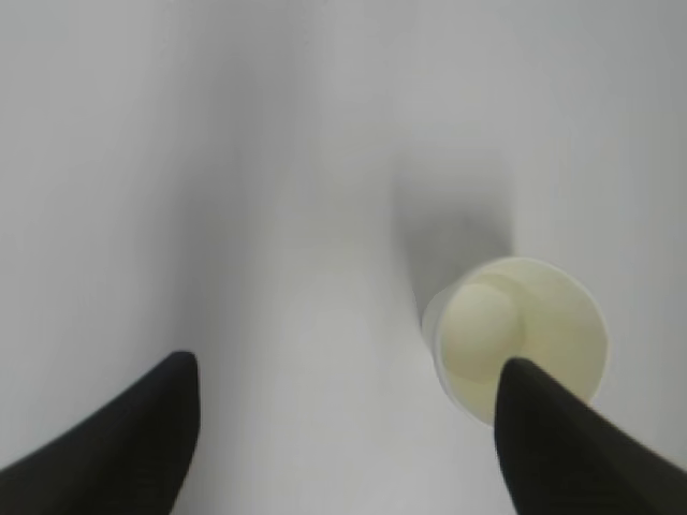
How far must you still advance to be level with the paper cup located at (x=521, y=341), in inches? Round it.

7

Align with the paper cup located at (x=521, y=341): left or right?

right

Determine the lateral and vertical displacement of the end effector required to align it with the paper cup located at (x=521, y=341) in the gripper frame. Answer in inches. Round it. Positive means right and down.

[4, 4]

